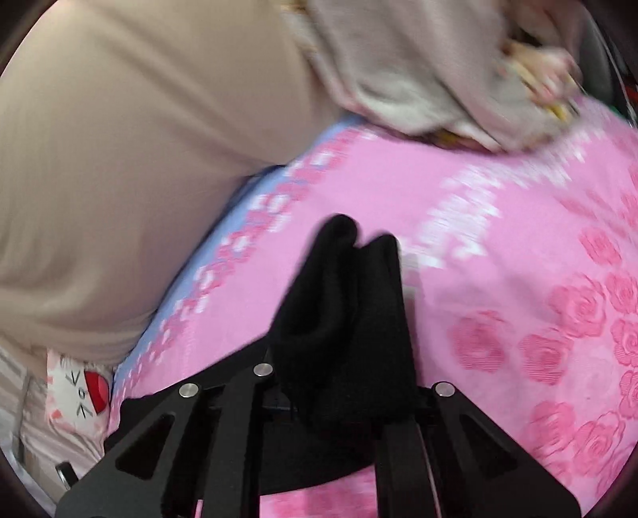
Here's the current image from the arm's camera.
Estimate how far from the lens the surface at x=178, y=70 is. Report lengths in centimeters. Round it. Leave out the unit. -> 24
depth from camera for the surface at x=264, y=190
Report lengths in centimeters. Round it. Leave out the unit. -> 43
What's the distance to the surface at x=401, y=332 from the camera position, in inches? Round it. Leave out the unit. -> 3
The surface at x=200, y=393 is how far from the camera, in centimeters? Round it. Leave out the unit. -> 6
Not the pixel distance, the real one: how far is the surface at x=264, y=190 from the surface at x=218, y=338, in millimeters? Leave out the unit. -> 271
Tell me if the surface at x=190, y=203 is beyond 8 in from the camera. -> Yes
